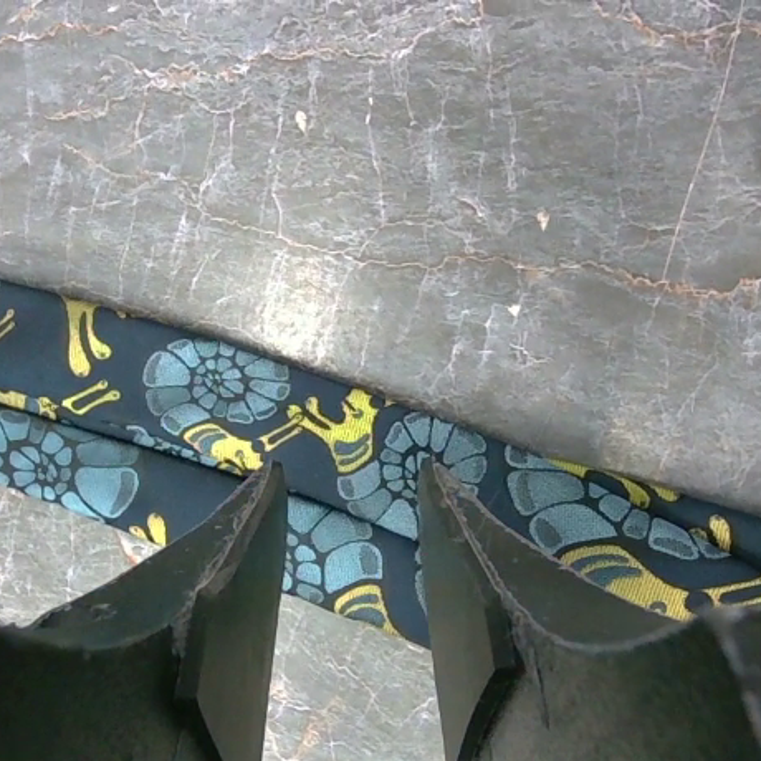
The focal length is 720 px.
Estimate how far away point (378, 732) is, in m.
0.205
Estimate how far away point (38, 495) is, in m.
0.221
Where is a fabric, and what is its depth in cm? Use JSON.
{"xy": [116, 414], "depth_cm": 21.2}
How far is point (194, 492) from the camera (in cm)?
20.9
